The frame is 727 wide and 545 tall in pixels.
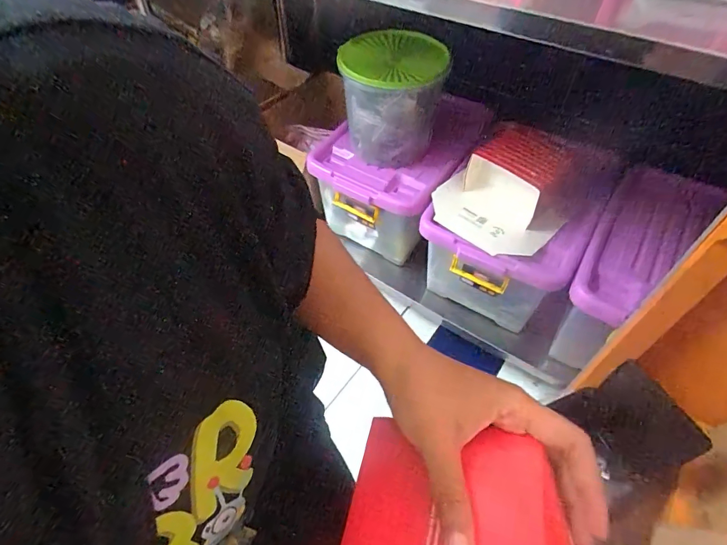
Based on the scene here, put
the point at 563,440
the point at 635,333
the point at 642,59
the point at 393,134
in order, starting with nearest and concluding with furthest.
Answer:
the point at 563,440 < the point at 642,59 < the point at 635,333 < the point at 393,134

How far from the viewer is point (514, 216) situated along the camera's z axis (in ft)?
3.043

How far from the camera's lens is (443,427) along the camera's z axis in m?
0.244

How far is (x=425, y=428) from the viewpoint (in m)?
0.248

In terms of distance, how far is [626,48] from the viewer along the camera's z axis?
0.502 metres

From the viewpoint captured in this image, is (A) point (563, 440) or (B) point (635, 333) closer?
(A) point (563, 440)

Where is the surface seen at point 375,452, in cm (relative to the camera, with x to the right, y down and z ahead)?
(0.8, 12.2, 27.6)

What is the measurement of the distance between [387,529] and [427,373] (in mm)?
97

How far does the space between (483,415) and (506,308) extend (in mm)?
820

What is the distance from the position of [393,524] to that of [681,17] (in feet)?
2.602

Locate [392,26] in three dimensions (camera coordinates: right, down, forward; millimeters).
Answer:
(72, -602, 1001)

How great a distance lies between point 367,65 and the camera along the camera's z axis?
911 mm

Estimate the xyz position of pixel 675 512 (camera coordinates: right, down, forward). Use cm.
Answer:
(50.9, 39.2, 66.8)

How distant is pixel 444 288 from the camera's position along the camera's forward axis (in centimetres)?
108.3

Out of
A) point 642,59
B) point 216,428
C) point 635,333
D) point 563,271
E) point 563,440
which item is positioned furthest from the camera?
point 563,271

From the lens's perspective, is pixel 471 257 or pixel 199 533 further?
pixel 471 257

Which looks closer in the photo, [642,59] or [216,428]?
[216,428]

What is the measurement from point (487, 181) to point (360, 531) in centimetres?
84.6

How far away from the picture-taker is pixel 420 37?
98.0 cm

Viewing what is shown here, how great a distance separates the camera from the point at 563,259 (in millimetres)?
899

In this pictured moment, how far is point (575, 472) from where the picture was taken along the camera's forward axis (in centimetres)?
22.1

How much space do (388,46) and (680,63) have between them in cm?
69.8

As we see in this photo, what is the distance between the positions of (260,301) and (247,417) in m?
0.120
